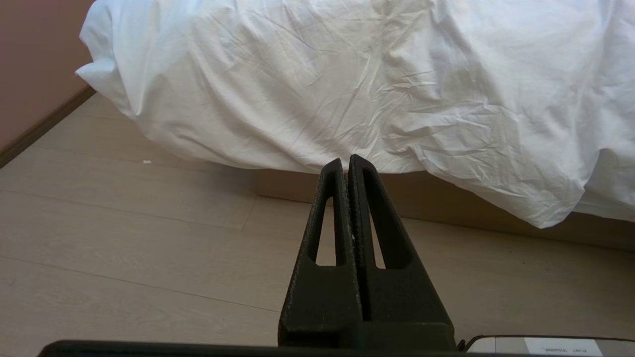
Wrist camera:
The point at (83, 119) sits 1274 millimeters from the camera.
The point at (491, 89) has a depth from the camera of 460 millimeters.
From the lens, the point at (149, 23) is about 570 millimeters away.
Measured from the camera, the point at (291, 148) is 603 millimeters away.
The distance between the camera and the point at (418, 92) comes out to 528 millimeters.
